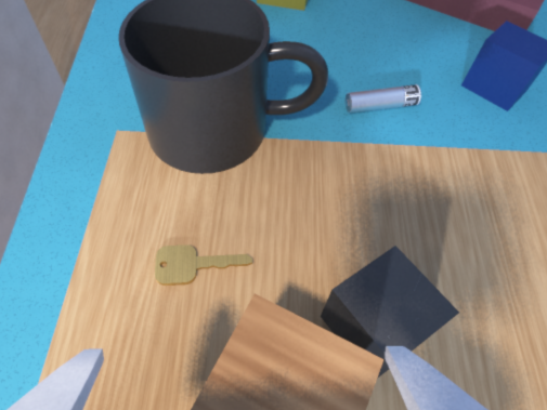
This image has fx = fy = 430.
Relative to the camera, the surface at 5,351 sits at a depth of 8.4 in.
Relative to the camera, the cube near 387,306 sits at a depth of 7.7 in.
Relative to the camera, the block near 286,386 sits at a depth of 5.9 in.
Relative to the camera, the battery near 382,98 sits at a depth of 11.9 in.
